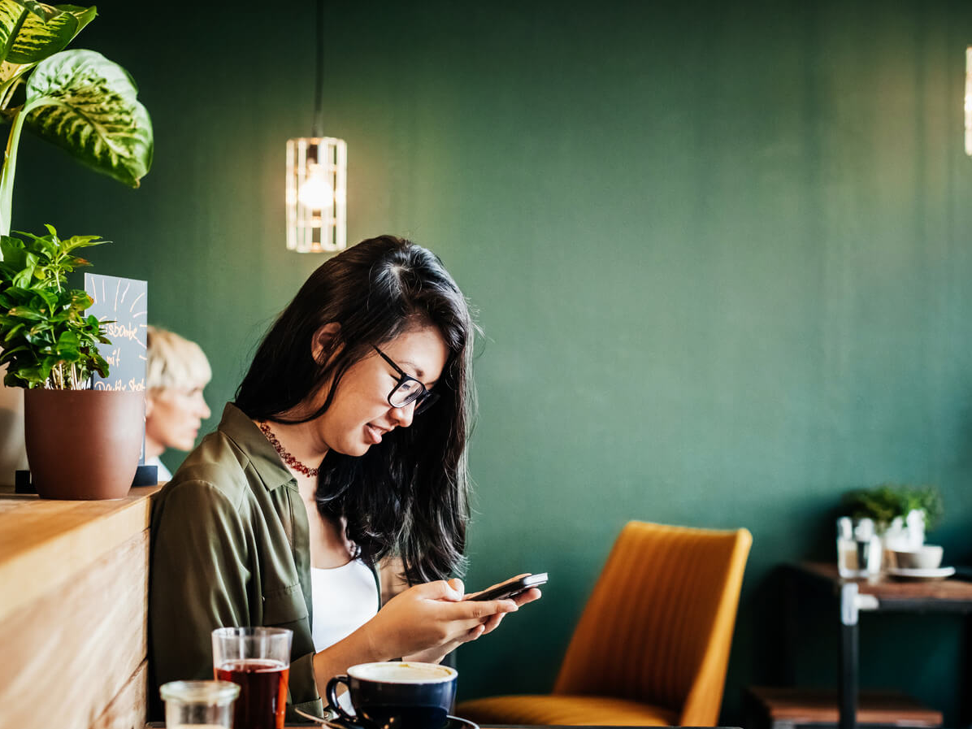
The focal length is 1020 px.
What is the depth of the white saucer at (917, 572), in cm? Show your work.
Opposite edges: (887, 573), (955, 571)
Real size ≈ 21.7 cm
Size in pixels = √((955 − 887)² + (573 − 571)²) = 68 px
Depth = focal length × real size ÷ size in pixels = 1020 × 21.7 ÷ 68 = 325.5 cm
